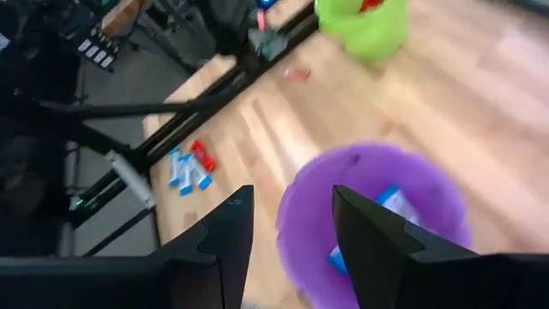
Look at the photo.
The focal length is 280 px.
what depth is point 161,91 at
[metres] approx. 2.329 m
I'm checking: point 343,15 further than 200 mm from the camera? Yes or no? yes
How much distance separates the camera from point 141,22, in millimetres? approx. 1666 mm
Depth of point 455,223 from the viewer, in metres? approx. 0.243 m
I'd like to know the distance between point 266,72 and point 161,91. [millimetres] approx. 1958 mm
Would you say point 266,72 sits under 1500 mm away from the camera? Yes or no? yes
